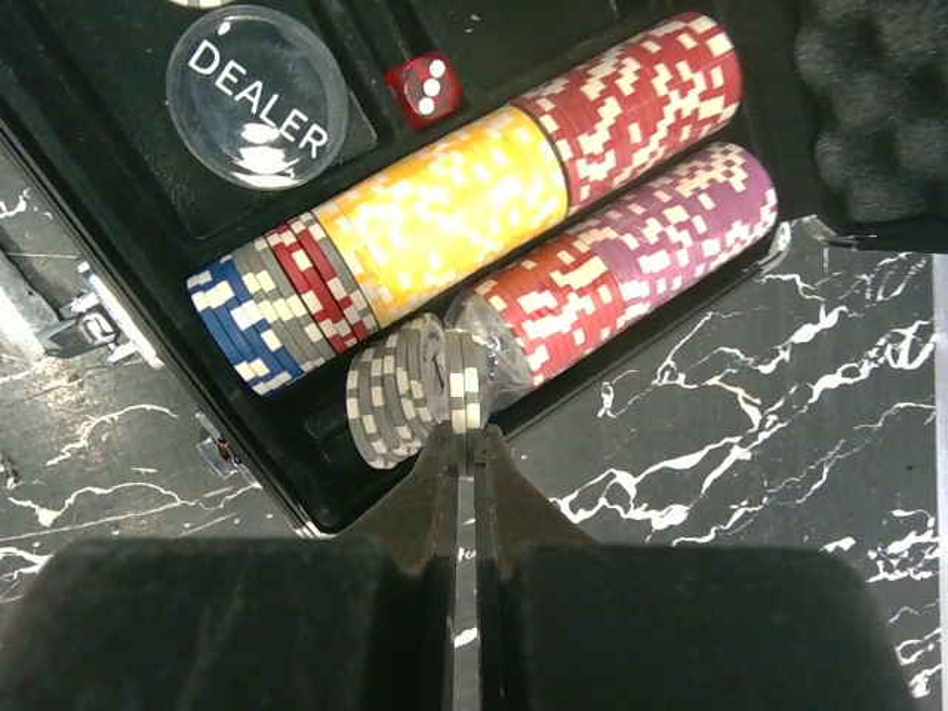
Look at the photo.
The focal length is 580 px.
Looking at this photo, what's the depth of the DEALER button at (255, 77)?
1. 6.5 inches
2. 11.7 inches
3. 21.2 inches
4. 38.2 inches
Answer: 1
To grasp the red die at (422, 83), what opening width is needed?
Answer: 0.8 inches
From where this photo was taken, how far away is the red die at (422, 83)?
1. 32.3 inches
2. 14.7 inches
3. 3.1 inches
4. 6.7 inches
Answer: 4
